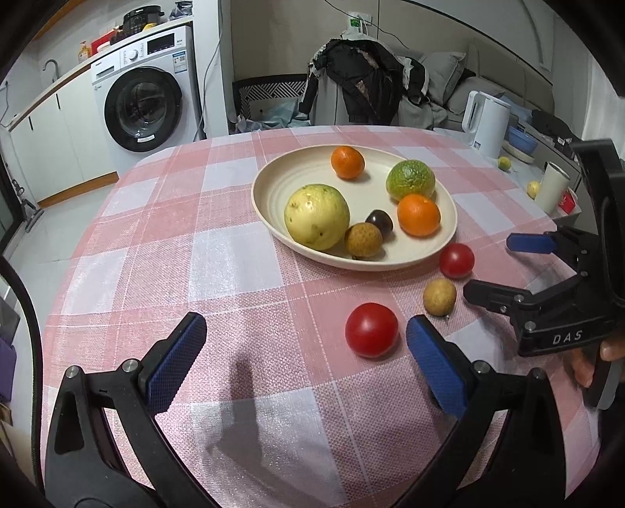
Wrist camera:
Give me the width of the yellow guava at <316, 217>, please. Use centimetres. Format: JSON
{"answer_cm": 5.4}
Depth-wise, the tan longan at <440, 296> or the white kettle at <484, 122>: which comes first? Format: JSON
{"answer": "tan longan"}
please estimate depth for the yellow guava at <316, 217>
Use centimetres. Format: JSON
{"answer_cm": 18.4}
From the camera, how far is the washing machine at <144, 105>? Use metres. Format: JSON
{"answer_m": 0.998}
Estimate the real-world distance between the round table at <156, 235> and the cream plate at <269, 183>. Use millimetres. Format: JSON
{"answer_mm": 150}
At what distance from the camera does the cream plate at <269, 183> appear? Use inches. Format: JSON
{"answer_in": 11.0}
